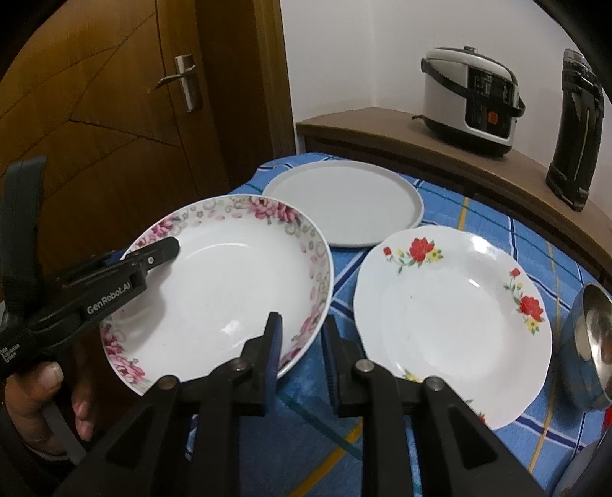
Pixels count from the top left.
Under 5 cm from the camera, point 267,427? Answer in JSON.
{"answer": false}
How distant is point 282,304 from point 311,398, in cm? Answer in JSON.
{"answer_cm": 6.5}
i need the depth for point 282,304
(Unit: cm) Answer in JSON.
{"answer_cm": 15.5}
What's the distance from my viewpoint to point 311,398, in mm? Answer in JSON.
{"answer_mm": 124}
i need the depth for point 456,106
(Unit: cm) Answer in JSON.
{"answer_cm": 26.7}
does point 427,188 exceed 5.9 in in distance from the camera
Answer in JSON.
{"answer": true}
